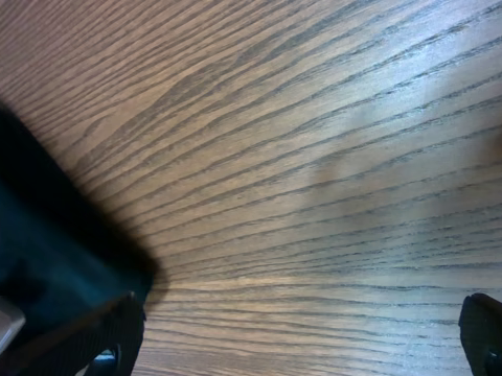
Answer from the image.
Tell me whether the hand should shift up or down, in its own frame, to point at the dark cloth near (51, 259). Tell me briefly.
Move down.
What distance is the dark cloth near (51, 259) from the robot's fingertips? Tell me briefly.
Estimated at 8.9 inches.
